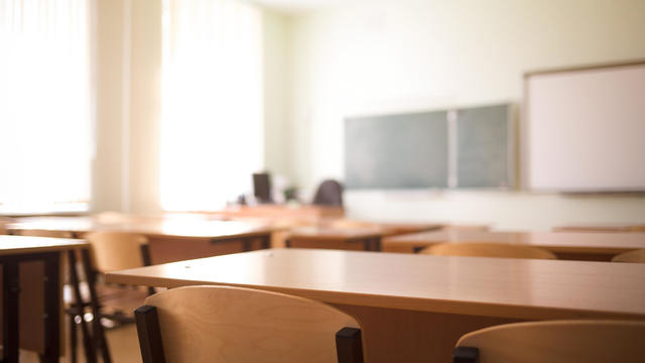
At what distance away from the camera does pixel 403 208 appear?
6715 mm

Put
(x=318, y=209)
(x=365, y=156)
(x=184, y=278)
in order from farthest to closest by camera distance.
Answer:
(x=365, y=156) > (x=318, y=209) > (x=184, y=278)

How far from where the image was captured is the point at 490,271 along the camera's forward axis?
125 cm

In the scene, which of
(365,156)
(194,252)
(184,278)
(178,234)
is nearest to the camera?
(184,278)

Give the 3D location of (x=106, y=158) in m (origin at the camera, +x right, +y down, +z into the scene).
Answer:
(-2.15, -0.23, 5.30)

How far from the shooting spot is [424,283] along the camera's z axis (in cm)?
108

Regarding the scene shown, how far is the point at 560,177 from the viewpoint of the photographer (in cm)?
566

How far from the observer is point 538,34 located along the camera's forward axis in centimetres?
589

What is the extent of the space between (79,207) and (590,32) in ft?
17.9

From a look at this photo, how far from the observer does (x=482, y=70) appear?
621 centimetres

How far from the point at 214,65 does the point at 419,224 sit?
153 inches

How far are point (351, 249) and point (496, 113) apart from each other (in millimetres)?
3566

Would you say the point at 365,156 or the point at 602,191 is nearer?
the point at 602,191

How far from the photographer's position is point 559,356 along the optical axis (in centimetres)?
69

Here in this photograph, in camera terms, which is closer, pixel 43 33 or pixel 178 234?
pixel 178 234

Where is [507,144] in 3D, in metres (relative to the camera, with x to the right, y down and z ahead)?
(2.05, -0.41, 5.91)

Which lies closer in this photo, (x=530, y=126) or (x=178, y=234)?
(x=178, y=234)

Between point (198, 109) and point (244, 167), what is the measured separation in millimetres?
1096

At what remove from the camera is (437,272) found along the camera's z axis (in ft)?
4.09

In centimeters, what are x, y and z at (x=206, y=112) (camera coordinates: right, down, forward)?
(-141, -84, 646)

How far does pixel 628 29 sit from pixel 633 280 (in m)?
5.32

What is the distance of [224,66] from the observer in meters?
6.86

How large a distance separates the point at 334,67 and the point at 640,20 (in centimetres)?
364
